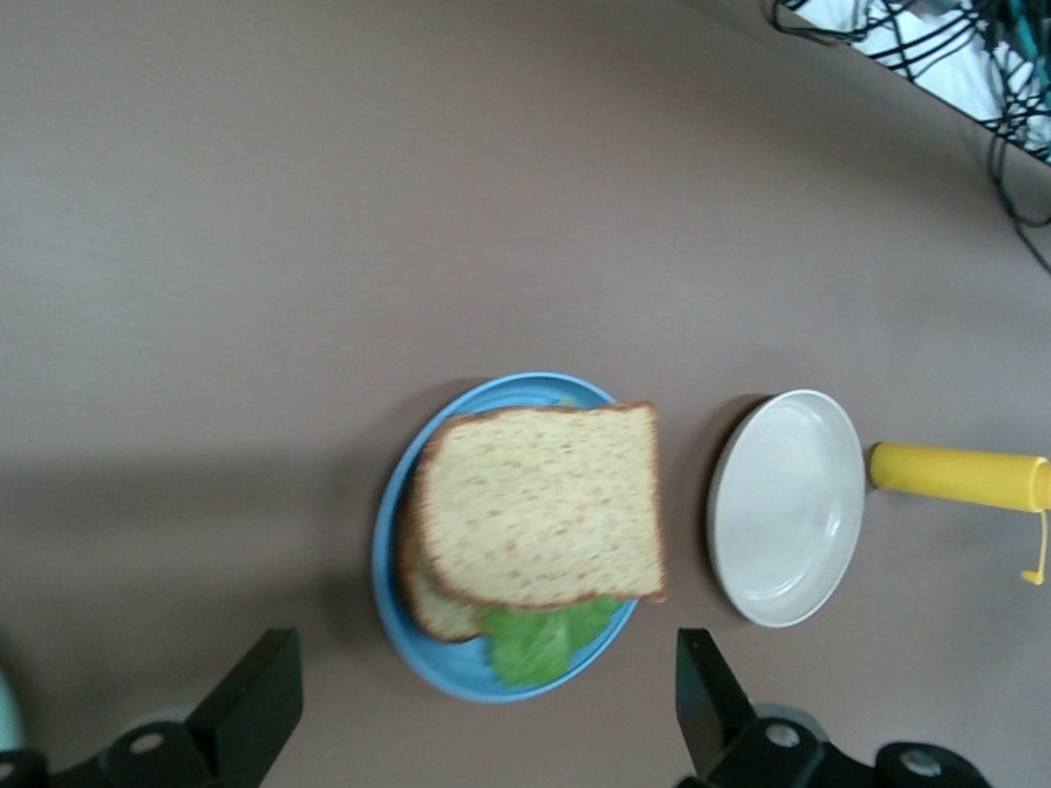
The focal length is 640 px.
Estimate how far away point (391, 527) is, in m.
0.348
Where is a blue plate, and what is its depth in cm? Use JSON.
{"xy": [457, 668], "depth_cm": 37.9}
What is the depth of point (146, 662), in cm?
29.8
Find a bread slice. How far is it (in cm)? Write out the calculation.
Position in the image: (537, 499)
Opposite edges: (414, 515), (658, 499)
Size in the image = sqrt((658 - 414)^2 + (515 - 499)^2) = 245 px
Actual size: about 14.3 cm
Distance from the camera = focal length * actual size / size in the image = 640 * 14.3 / 245 = 37.4 cm
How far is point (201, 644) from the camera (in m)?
0.311
